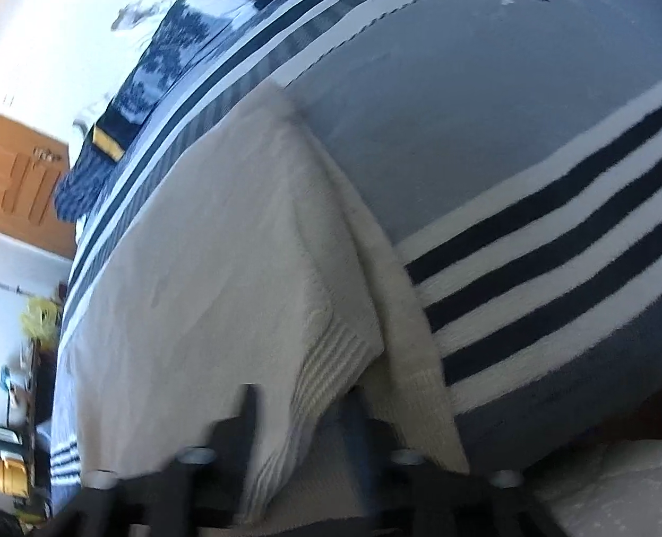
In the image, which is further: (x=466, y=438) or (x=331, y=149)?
(x=331, y=149)

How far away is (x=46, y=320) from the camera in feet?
4.039

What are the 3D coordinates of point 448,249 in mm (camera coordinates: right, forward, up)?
(55, 146, 10)

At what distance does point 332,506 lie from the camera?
0.116 m

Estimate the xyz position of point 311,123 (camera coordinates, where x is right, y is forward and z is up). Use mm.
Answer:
(-14, 248, 119)

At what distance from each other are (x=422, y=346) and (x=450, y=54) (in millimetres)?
205

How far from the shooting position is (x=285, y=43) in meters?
0.372

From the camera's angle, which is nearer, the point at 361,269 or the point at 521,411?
the point at 521,411

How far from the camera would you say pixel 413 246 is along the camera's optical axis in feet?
0.518

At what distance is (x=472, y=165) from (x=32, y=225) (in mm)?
2801

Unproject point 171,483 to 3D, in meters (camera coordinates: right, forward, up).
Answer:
(-0.035, 0.055, -0.048)

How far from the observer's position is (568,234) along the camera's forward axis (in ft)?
0.375

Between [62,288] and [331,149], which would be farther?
[62,288]

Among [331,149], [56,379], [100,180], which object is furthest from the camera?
[100,180]

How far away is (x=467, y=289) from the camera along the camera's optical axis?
13.5 centimetres

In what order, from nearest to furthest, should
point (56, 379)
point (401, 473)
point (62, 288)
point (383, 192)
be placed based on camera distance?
point (401, 473) → point (383, 192) → point (56, 379) → point (62, 288)

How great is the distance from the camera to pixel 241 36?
0.553 meters

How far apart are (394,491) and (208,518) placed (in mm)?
44

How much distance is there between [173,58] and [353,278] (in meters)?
0.957

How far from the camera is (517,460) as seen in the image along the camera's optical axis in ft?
0.312

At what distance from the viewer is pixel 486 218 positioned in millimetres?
141

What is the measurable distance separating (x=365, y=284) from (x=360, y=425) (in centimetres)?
7.3

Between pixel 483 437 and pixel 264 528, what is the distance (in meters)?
0.116
